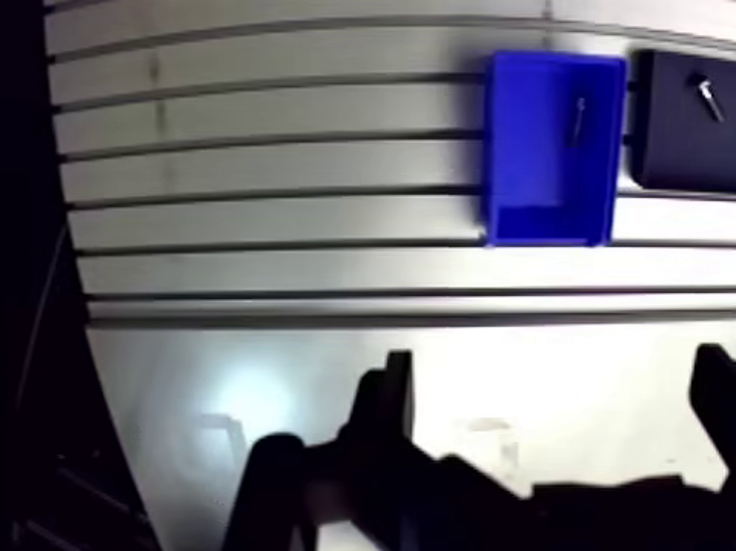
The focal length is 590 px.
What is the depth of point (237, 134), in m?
0.48
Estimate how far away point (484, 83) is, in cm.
47.2
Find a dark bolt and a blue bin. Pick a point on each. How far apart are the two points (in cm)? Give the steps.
Dark bolt: at (576, 117), depth ≈ 48.9 cm
Blue bin: at (529, 171), depth ≈ 51.3 cm
Gap across the image ≈ 6.0 cm
Depth gap = 51.3 - 48.9 = 2.4 cm
Straight-line distance = sqrt(gap across the image^2 + depth gap^2) = sqrt(6.0^2 + 2.4^2) = 6.5 cm
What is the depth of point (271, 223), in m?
0.52
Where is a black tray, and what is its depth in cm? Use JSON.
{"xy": [733, 154], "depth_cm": 51.0}
